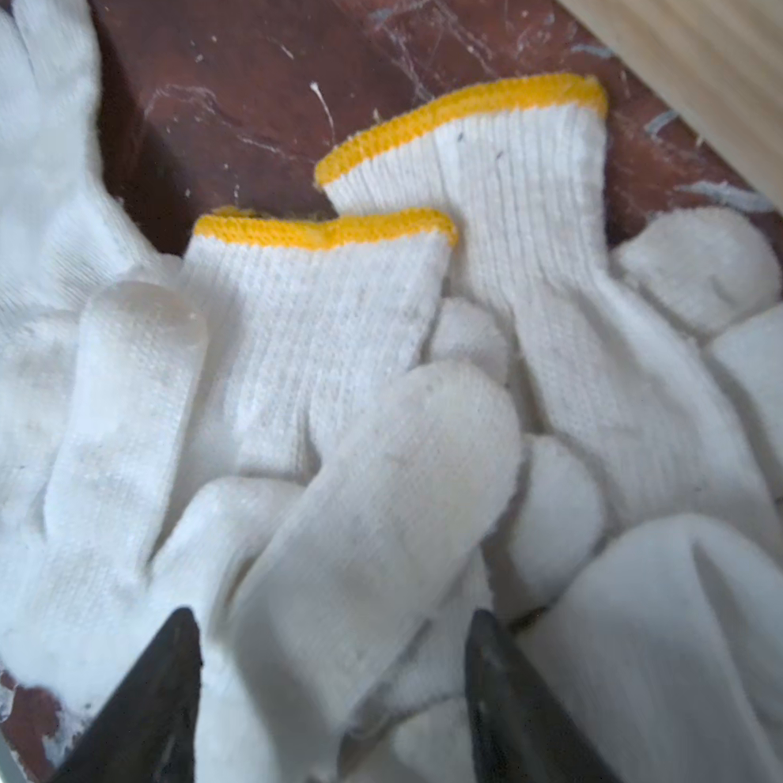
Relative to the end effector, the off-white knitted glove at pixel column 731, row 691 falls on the right.
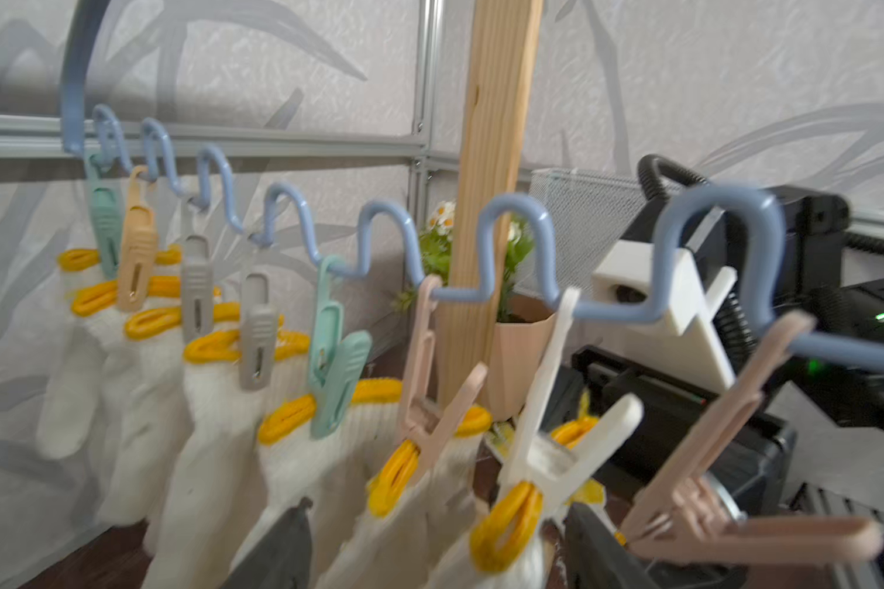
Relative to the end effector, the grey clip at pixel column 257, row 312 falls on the left.
